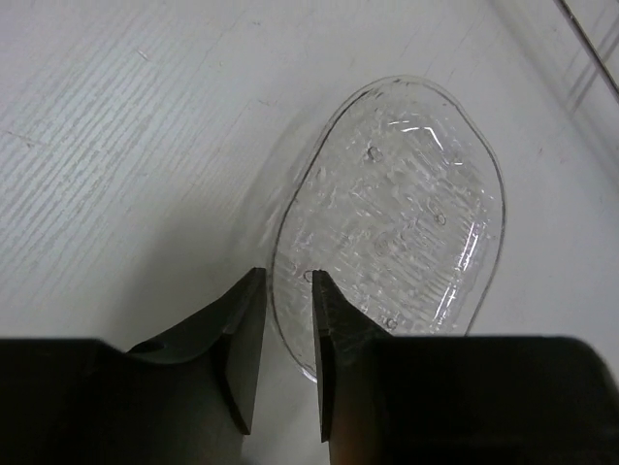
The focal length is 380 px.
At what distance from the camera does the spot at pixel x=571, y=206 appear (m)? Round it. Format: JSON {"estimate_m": 0.26}
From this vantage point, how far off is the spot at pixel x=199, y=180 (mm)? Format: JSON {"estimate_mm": 164}
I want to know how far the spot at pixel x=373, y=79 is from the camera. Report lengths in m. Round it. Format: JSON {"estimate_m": 0.19}
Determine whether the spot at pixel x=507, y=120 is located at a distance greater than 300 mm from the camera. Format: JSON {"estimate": false}
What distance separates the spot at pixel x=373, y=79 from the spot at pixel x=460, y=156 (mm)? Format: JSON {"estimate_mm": 69}
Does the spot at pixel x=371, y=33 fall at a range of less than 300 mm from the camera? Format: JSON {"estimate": true}
